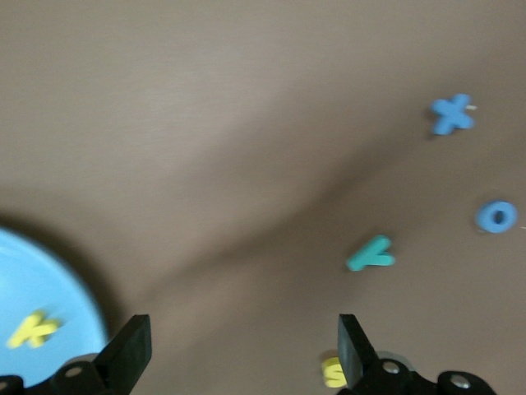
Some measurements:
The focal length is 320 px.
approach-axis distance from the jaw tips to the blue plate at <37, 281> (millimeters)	72
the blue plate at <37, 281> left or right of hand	left
